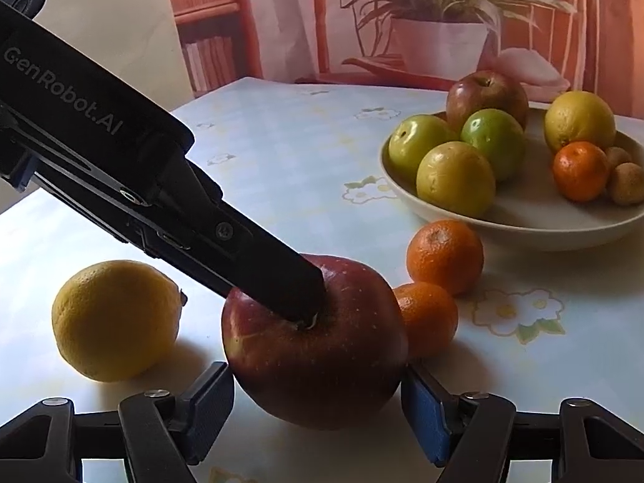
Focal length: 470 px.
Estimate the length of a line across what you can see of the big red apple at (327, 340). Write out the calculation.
Actual size ≈ 5.2 cm
Edge pixels: (239, 383), (398, 307)
Apparent size = √((398 - 239)² + (383 - 307)²) = 176 px
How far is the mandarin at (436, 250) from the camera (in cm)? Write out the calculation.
Actual size ≈ 3.7 cm
Edge pixels: (410, 241), (483, 268)
Apparent size = √((483 - 410)² + (268 - 241)²) = 78 px
Depth = focal length × actual size / apparent size = 470 × 3.7 / 78 = 22.3 cm
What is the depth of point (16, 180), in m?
0.123
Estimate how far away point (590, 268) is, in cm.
21.8
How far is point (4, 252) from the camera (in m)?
0.344
